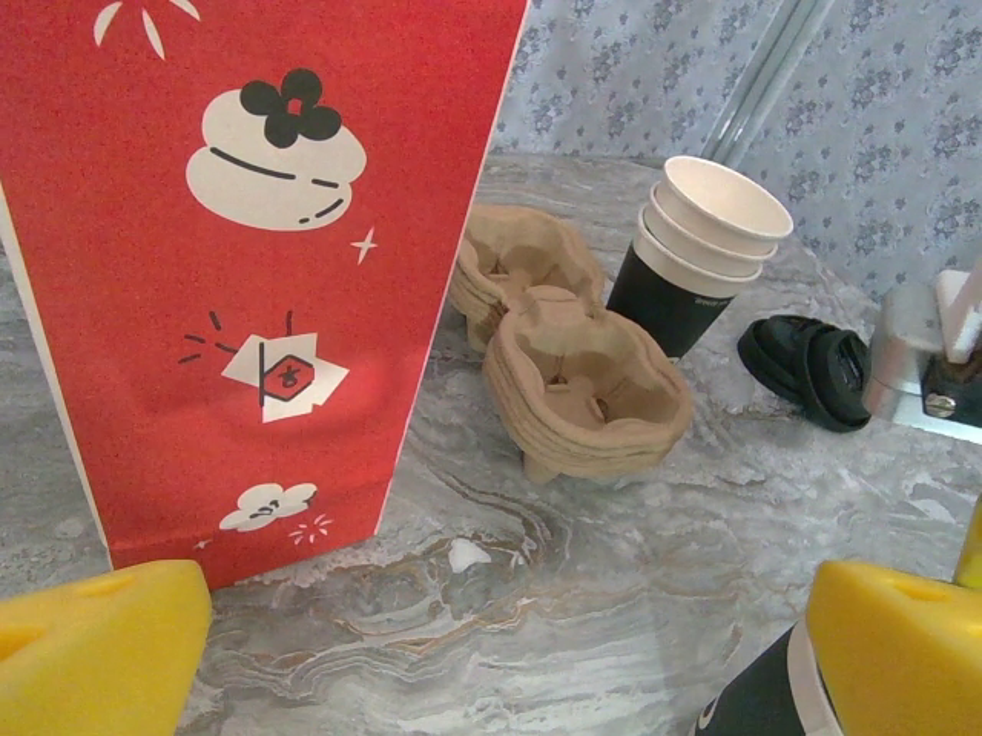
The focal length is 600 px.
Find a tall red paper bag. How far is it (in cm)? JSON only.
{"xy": [240, 177], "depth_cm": 13.9}
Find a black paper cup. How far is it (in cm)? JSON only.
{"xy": [663, 292], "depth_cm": 38.6}
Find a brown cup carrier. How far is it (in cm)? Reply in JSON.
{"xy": [591, 399], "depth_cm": 37.6}
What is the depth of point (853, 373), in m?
0.472
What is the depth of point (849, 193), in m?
0.748
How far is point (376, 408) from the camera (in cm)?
22.5
